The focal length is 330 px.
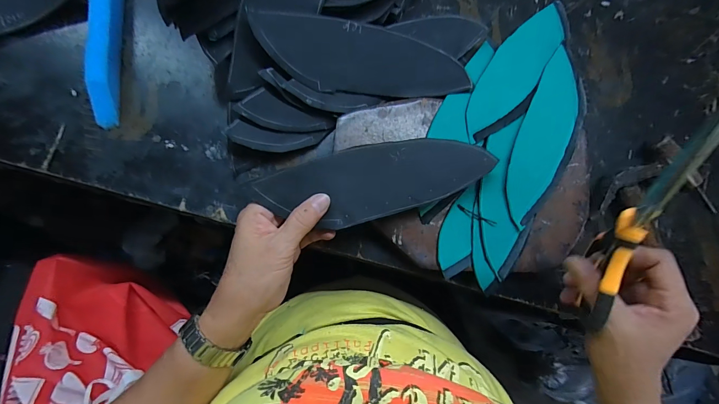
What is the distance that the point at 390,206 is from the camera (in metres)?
0.31

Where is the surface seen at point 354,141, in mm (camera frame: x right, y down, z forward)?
(-5, -61, 332)

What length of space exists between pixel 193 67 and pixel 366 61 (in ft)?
0.60

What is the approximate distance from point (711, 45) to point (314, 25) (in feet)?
1.65

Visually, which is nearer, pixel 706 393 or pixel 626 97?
pixel 626 97

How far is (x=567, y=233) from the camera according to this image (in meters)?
0.34

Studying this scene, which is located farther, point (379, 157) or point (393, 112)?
point (393, 112)

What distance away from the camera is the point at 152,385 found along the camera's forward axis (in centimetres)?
25.8

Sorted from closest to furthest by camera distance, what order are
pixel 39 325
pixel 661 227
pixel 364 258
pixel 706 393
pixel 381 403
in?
1. pixel 381 403
2. pixel 364 258
3. pixel 661 227
4. pixel 39 325
5. pixel 706 393

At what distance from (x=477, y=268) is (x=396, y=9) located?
11.13 inches

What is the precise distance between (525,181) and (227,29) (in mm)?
316

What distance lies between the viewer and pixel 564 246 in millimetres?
341

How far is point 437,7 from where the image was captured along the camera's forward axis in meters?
0.39

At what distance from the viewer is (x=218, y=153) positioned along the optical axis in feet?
1.10

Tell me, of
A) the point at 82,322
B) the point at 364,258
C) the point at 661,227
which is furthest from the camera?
the point at 82,322

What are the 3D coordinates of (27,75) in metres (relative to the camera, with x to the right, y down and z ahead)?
(-0.328, -0.126, 0.328)

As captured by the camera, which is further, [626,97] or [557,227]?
[626,97]

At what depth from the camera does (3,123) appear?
32.3 centimetres

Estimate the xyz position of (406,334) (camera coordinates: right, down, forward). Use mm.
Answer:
(41, 117, 290)

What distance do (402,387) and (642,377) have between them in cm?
18.8

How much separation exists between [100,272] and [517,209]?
0.59 metres

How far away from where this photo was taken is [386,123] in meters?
0.34

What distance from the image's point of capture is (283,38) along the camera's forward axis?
0.31m
